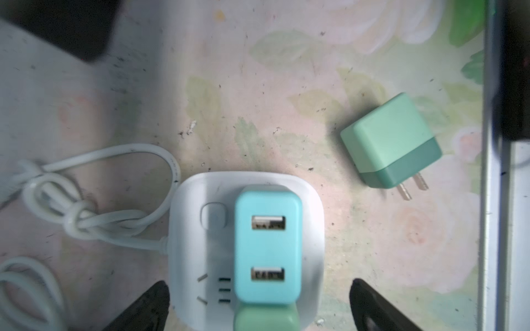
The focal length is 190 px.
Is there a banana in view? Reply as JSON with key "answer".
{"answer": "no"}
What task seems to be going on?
plugging chargers into a power strip
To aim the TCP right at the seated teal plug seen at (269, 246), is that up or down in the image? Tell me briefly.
Up from the camera's view.
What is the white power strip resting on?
a floral-patterned surface
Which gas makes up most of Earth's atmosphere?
nitrogen
